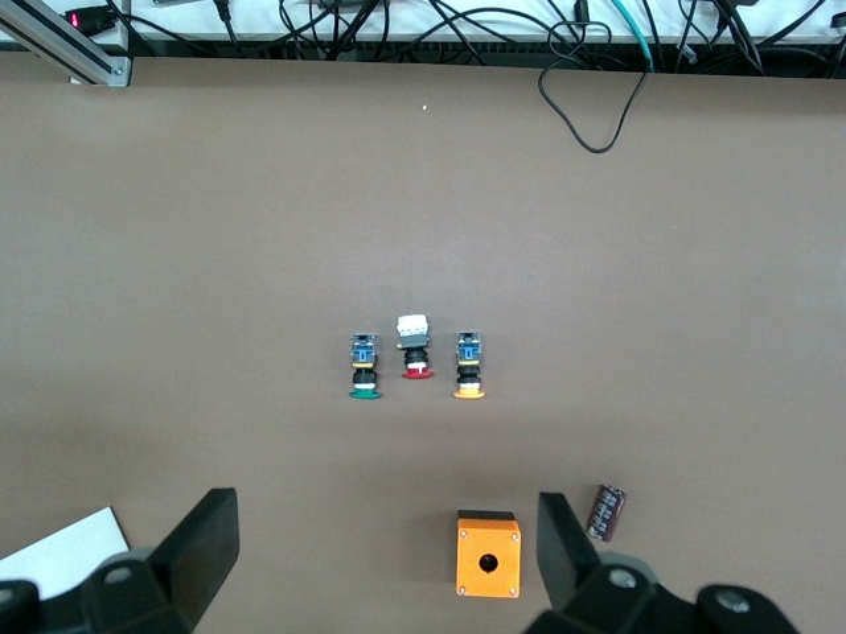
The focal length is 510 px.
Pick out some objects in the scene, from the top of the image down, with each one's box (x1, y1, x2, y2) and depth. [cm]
1. black battery: [587, 485, 627, 542], 62.0 cm
2. white card: [0, 507, 128, 600], 56.2 cm
3. orange box: [456, 511, 522, 598], 58.7 cm

